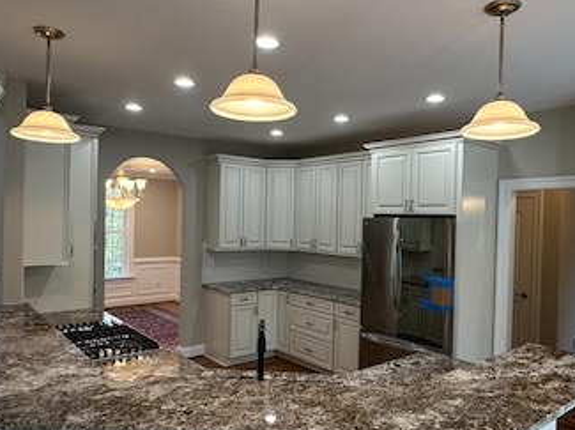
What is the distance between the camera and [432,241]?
3837mm

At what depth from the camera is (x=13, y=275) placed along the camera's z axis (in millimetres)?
3335

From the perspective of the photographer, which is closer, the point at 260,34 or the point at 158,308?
the point at 260,34

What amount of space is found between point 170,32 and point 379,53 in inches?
44.4

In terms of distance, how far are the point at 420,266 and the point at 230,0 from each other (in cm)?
268

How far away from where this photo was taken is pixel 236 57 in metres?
2.76

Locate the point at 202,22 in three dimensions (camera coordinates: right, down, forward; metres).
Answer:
(-0.40, -0.92, 2.28)

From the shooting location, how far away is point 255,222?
561 centimetres

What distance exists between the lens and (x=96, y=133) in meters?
4.11

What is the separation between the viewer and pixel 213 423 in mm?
1322

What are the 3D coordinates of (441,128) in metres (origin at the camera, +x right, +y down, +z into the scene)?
(1.49, -0.83, 4.49)

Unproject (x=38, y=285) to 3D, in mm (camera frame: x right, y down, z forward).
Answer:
(-2115, 606, 4053)

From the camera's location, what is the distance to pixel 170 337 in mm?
6723

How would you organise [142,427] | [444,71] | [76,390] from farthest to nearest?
[444,71] > [76,390] > [142,427]

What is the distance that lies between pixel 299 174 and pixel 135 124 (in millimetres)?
1932

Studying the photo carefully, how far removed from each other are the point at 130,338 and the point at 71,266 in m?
1.80

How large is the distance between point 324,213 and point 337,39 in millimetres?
3006

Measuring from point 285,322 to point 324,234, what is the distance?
3.83 ft

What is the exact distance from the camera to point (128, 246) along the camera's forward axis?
9.04 m

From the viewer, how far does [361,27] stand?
2.29m

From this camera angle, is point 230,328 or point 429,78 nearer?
point 429,78

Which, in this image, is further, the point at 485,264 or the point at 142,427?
the point at 485,264

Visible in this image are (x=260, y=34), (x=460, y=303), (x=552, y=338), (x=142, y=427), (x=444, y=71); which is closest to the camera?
(x=142, y=427)
